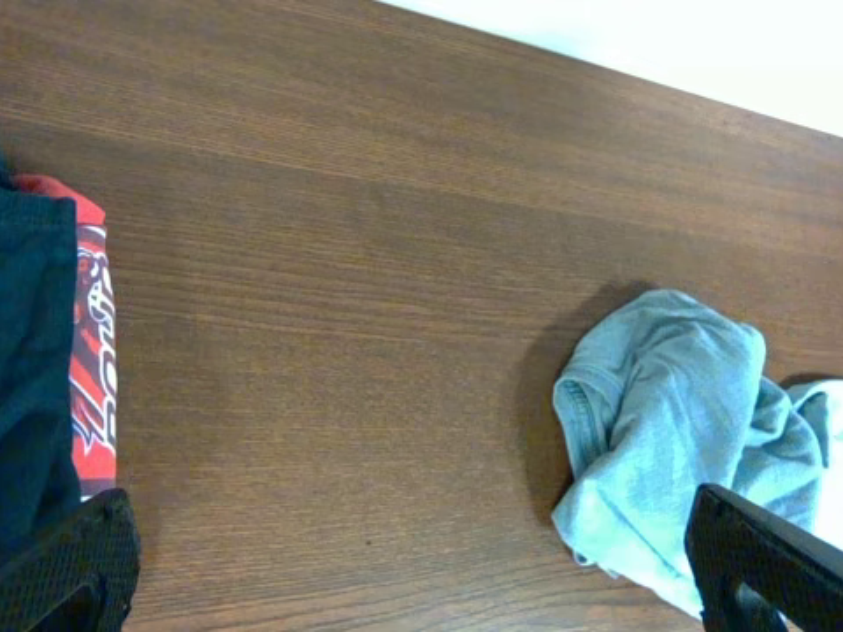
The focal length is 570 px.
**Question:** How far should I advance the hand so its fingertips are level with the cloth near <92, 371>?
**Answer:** Roughly 14.4 centimetres.

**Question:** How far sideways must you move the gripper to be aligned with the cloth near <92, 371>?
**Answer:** Left by 14.3 centimetres.

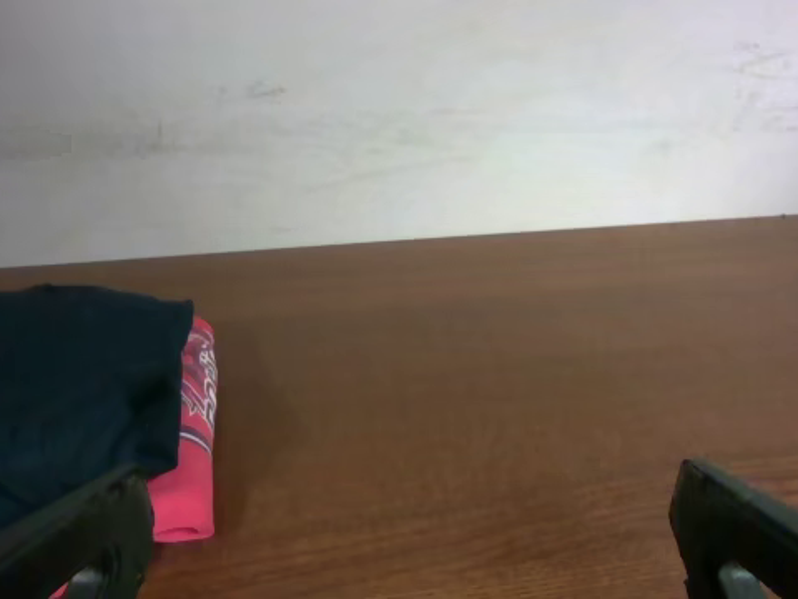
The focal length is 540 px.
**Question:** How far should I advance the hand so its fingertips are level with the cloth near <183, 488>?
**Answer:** Roughly 12.9 centimetres.

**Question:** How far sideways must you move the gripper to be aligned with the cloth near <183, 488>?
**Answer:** Left by 11.6 centimetres.

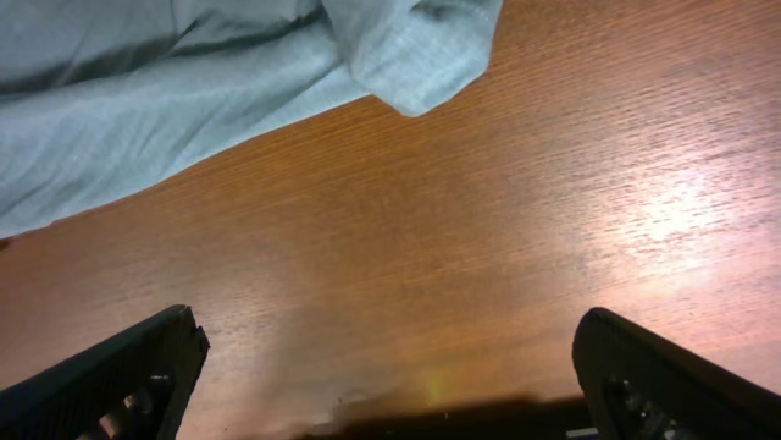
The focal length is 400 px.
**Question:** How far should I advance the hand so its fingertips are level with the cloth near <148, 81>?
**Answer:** Roughly 15.1 centimetres.

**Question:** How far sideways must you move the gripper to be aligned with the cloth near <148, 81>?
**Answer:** Left by 13.0 centimetres.

